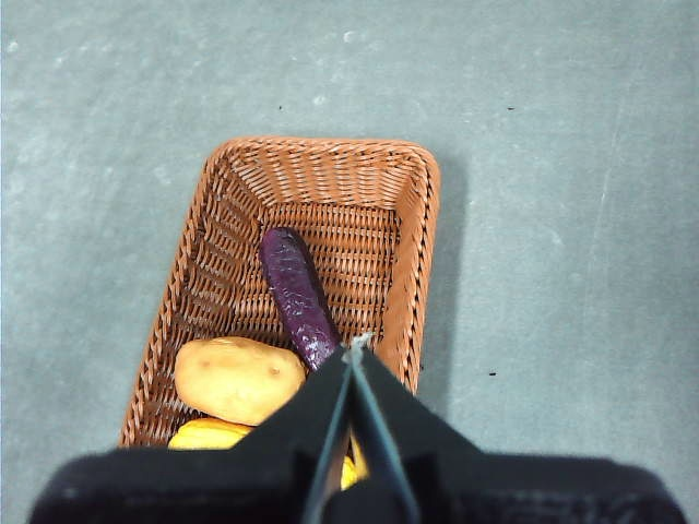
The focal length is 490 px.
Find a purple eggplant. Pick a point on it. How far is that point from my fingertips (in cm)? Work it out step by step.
Where the fingertips would meet: at (357, 355), depth: about 13.4 cm
Purple eggplant: at (297, 296), depth: about 36.4 cm
Ahead = object depth - fingertip depth = 36.4 - 13.4 = 23.0 cm
Right of the fingertips: about -4.5 cm
Down from the fingertips: about 0.1 cm
Total distance = sqrt(ahead^2 + right^2 + down^2) = sqrt(23.0^2 + (-4.5)^2 + 0.1^2) = 23.4 cm
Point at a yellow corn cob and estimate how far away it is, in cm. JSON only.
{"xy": [213, 436], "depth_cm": 32.8}
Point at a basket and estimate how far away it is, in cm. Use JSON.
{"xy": [410, 218], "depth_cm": 38.4}
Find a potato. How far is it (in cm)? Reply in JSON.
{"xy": [238, 378], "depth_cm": 32.6}
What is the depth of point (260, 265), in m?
0.425
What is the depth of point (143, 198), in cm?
48.2
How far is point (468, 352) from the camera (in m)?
0.380
